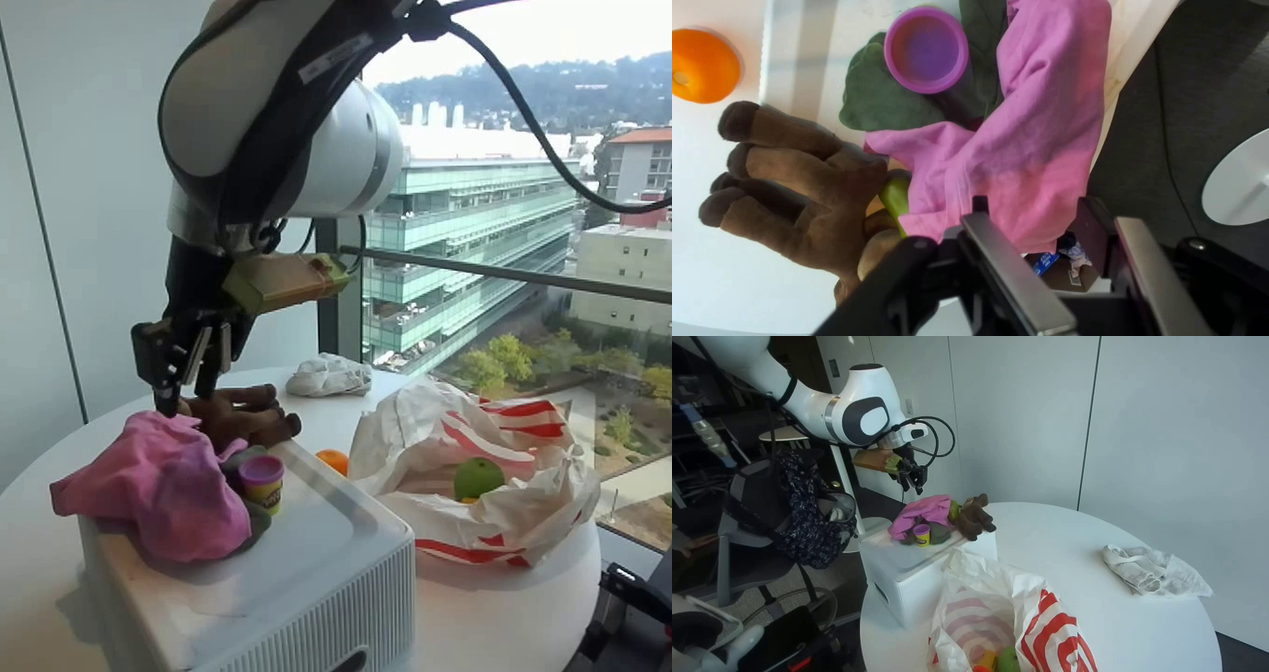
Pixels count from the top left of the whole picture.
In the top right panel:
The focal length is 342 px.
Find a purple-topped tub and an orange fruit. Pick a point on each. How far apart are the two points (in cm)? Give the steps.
Purple-topped tub: at (926, 49), depth ≈ 21.2 cm
Orange fruit: at (705, 65), depth ≈ 35.5 cm
Difference across the image ≈ 25.0 cm
Depth difference = 35.5 - 21.2 = 14.3 cm
Distance = √(difference across the image² + depth difference²) = √(25.0² + 14.3²) = 28.8 cm
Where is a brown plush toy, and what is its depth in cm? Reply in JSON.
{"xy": [817, 186], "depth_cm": 26.1}
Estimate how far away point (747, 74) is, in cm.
39.6
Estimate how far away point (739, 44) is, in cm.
37.9
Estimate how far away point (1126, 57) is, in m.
0.273
